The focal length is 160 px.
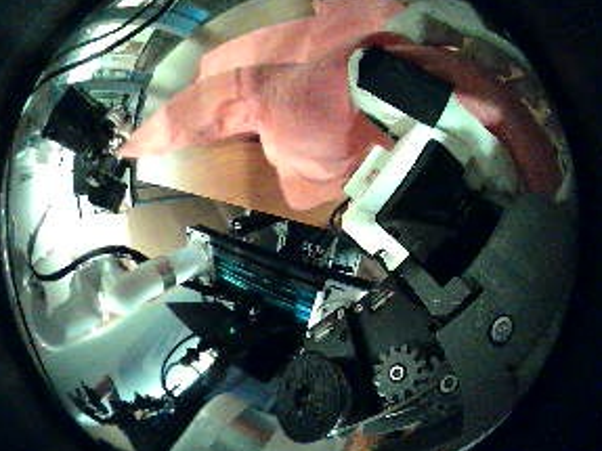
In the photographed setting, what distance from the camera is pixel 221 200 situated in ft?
0.98

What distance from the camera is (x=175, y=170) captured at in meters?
0.35

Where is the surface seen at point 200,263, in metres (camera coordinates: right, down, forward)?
(-0.299, 0.115, 0.411)

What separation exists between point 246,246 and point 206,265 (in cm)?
16.9

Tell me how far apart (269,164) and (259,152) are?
31 mm

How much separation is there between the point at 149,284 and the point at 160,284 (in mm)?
29

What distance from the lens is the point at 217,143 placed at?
270 millimetres

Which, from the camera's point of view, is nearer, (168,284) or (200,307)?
(168,284)

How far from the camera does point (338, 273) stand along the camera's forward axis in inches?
12.90

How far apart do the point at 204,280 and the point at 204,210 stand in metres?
1.24

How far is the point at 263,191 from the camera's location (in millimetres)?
256

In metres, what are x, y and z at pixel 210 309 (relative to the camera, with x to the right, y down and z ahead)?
(-0.296, 0.284, 0.440)

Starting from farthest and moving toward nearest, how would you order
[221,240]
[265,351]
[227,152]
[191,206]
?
[191,206]
[221,240]
[265,351]
[227,152]

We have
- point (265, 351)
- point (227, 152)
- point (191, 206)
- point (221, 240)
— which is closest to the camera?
point (227, 152)

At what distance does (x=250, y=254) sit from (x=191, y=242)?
24.7 cm

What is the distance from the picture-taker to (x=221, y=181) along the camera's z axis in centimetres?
28.7

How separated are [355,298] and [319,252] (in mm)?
125

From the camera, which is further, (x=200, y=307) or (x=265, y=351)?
(x=200, y=307)

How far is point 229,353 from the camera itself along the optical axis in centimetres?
25.6

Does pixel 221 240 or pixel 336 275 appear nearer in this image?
pixel 336 275

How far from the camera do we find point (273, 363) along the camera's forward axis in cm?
28.6

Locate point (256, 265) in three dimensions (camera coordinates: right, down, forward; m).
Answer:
(-0.107, 0.098, 0.371)

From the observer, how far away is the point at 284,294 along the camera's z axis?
1.178 feet
